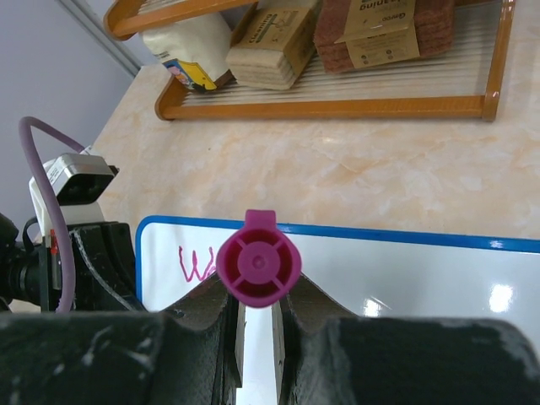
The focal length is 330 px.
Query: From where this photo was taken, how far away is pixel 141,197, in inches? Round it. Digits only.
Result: 21
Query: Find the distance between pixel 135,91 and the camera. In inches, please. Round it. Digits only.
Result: 28
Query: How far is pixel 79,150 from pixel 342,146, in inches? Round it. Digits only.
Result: 11
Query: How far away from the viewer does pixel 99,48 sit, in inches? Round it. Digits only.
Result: 28
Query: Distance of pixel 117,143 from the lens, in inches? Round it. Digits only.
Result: 25
